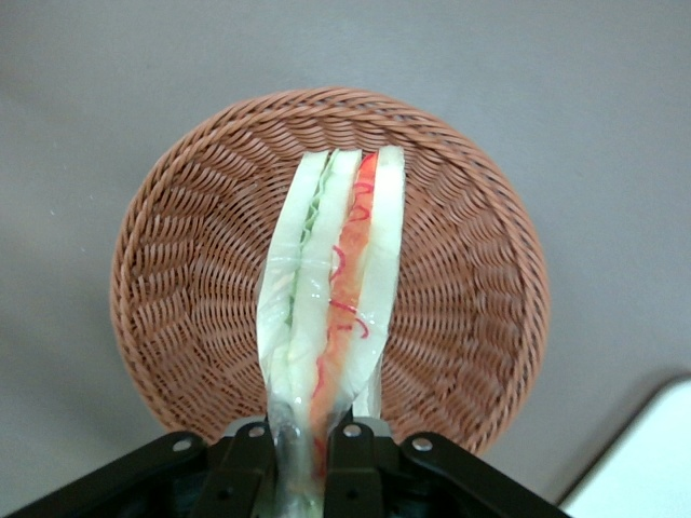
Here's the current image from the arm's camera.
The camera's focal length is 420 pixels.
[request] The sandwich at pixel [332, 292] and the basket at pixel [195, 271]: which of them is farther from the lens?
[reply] basket
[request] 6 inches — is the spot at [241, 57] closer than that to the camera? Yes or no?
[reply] no
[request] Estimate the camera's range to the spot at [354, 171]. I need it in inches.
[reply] 6.7
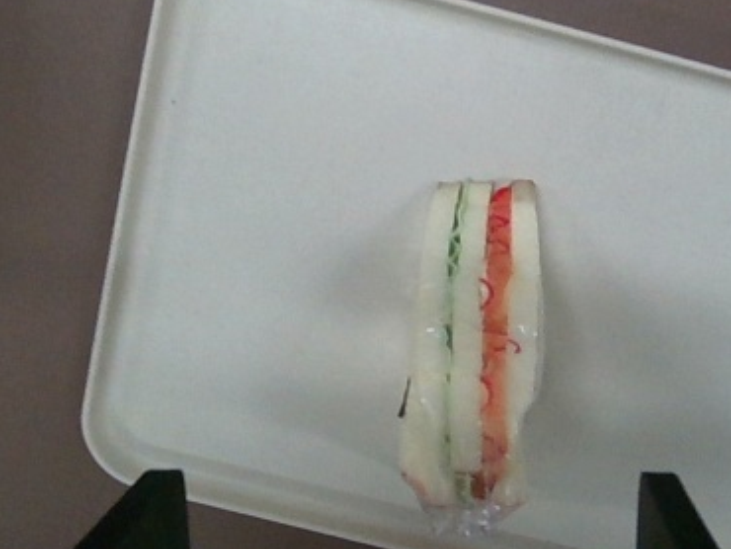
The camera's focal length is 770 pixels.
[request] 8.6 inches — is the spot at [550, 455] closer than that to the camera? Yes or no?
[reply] no
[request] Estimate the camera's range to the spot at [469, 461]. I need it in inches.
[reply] 12.0
